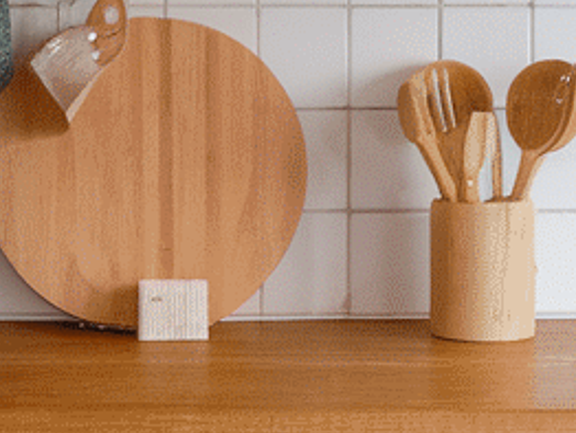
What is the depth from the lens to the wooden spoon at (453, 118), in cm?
194.2
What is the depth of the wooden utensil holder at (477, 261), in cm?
180.9
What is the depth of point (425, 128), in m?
1.88
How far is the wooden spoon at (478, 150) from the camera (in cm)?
185.6
